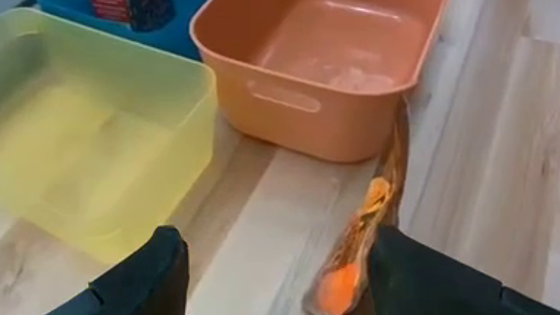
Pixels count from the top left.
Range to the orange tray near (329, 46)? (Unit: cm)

41.2 cm.

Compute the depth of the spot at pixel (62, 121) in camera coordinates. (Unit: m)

0.358 m.

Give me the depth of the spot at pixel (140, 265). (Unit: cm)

8.0 cm.

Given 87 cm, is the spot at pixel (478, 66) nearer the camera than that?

Yes.

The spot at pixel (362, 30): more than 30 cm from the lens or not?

Yes.

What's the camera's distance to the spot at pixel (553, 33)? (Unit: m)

0.426 m.

